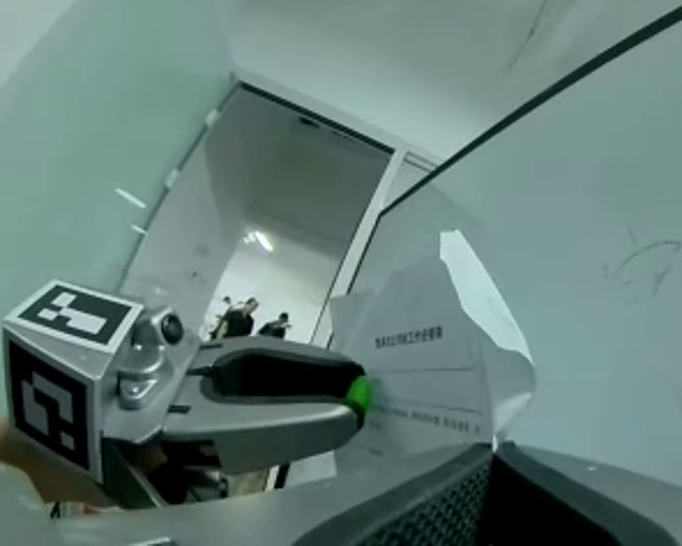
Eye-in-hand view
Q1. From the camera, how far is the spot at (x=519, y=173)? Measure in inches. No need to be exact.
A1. 13

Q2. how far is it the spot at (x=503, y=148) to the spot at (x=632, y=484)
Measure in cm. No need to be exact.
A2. 40

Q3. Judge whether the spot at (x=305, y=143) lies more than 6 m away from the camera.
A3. no

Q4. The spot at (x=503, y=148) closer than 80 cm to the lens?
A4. yes

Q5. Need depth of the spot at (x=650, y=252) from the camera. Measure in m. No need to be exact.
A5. 0.14

